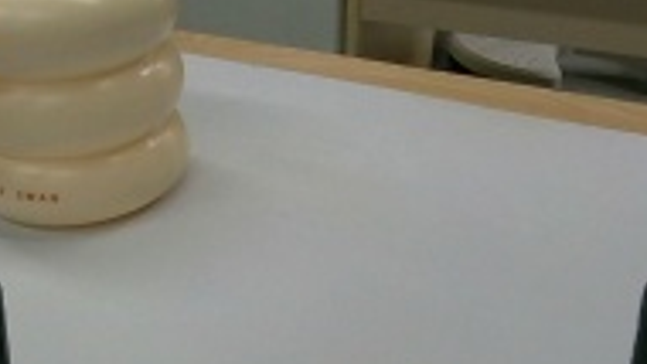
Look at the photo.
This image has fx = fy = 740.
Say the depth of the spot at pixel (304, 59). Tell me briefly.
The camera is 21.3 inches from the spot at pixel (304, 59).
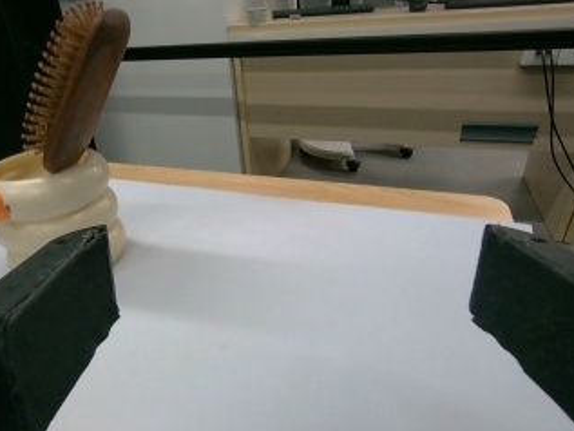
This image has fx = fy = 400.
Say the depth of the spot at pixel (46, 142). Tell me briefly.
The camera is 10.8 inches from the spot at pixel (46, 142).
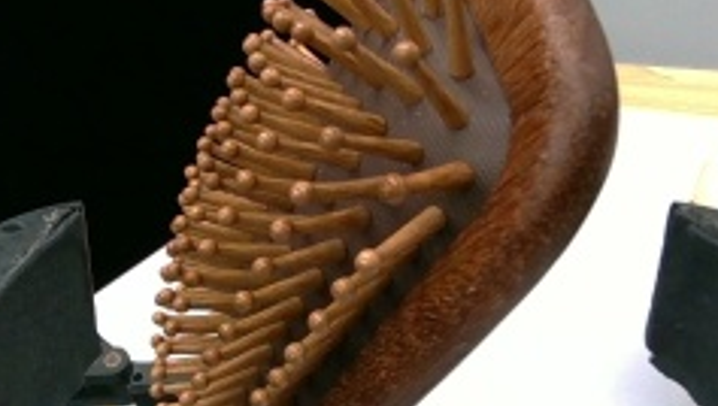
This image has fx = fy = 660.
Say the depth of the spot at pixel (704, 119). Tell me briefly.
The camera is 16.7 inches from the spot at pixel (704, 119).
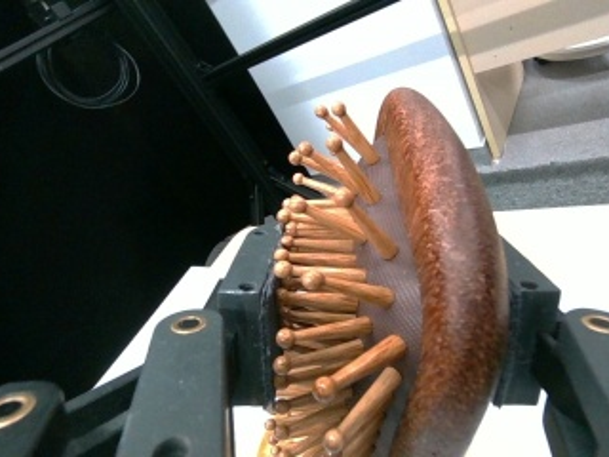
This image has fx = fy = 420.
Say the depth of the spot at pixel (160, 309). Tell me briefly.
The camera is 21.1 inches from the spot at pixel (160, 309).
